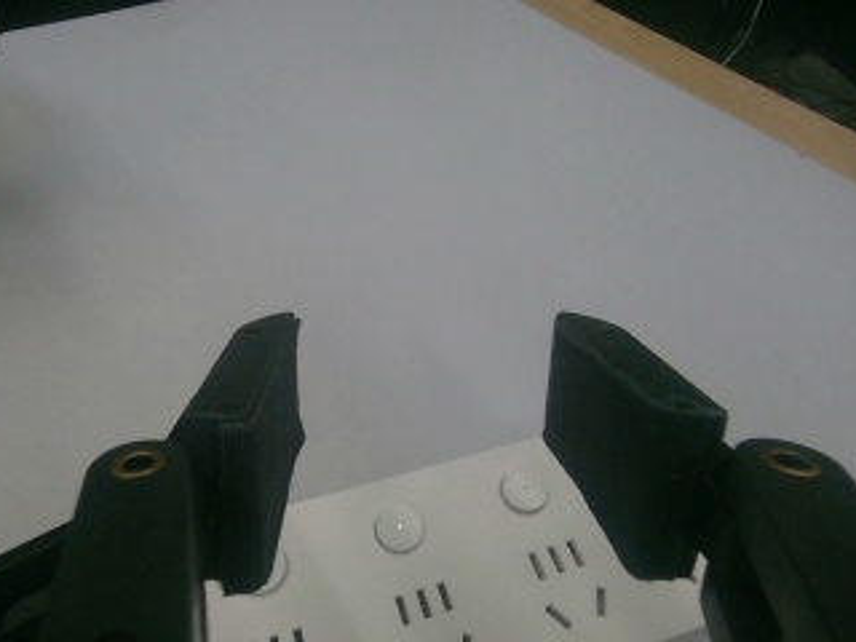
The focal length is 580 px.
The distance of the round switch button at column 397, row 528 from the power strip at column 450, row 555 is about 0.017 m.
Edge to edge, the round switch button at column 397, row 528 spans 0.015 m.
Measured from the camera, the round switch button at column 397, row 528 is 0.176 m away.
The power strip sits 0.173 m from the camera.
